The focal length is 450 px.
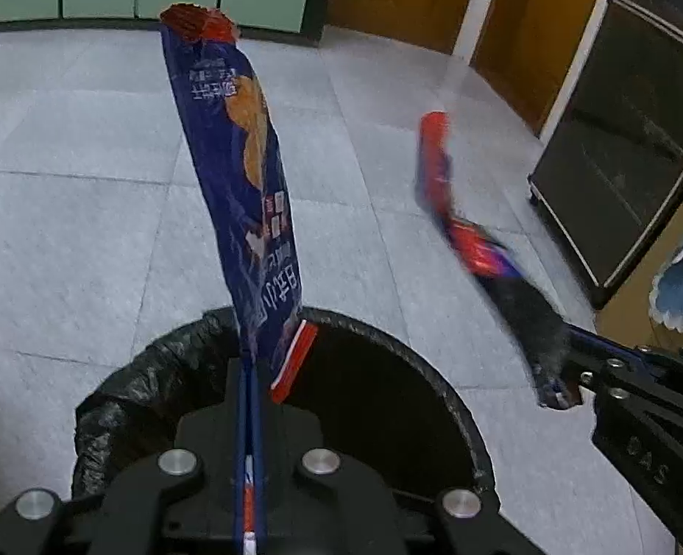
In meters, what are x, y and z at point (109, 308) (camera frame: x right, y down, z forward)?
(-0.397, 0.055, 0.706)

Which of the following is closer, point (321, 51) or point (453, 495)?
point (453, 495)

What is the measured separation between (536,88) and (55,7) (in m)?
2.487

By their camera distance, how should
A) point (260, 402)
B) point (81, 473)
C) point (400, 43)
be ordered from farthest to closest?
point (400, 43), point (81, 473), point (260, 402)

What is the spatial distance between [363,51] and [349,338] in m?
2.031

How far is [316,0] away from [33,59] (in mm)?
1233

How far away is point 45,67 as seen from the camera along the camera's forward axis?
127.5cm

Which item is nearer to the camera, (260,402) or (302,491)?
(302,491)

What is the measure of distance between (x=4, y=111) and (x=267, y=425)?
1.461 meters

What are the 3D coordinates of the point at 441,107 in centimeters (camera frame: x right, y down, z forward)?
(44.0, -69.6, 177.5)

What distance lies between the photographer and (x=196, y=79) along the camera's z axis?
3.92 inches

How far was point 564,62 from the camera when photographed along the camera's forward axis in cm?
197.1

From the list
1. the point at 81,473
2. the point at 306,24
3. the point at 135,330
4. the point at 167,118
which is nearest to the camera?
the point at 81,473

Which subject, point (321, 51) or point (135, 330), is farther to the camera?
point (321, 51)

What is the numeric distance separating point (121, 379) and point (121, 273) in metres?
0.510

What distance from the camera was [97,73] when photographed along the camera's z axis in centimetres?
130.0

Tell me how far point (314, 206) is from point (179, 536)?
3.349 feet

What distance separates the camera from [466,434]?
380 millimetres

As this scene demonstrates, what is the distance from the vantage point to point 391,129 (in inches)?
58.06

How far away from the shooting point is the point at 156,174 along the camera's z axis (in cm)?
99.0

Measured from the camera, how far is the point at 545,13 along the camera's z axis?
206.1cm

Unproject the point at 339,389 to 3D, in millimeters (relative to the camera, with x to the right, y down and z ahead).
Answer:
(0, 110, 441)

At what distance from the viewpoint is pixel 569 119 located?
123.5 cm
